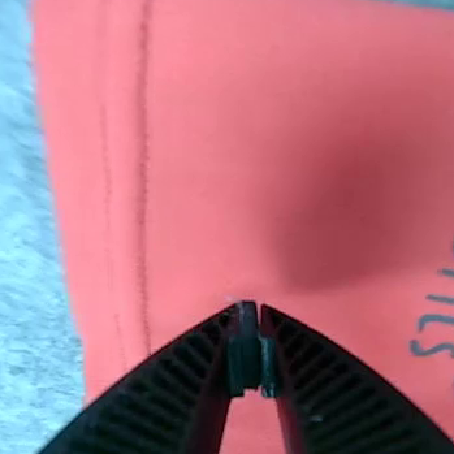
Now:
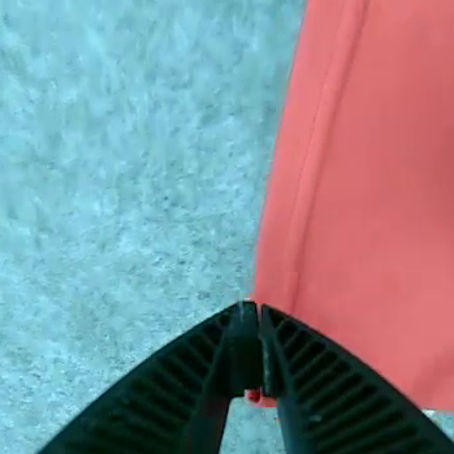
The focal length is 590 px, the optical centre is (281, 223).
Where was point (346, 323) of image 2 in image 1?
hidden
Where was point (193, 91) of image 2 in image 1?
out of view
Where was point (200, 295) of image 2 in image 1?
[13, 371]
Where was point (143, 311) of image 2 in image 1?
out of view
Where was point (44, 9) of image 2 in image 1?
out of view
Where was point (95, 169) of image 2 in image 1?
out of view
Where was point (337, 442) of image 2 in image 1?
on the gripper
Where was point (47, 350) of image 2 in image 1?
out of view
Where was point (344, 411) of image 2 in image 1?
on the gripper
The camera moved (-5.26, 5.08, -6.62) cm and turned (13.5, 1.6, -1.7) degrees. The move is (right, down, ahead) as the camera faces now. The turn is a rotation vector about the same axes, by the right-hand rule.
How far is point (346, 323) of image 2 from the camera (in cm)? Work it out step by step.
Match in image 1: hidden, so can't triangulate
Estimated depth ≈ 20.7 cm
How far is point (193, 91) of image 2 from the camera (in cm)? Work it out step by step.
Match in image 1: out of view, so can't triangulate
Estimated depth ≈ 18.9 cm
